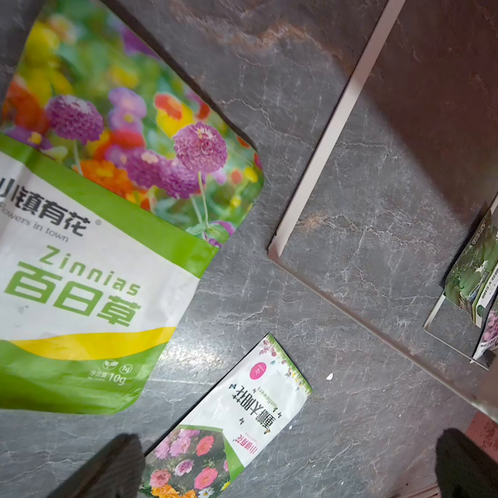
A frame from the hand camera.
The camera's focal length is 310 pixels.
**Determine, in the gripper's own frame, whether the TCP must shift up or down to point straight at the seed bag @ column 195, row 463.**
Down

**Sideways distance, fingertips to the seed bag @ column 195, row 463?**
76 millimetres left

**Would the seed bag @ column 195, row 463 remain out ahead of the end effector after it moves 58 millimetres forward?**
Yep

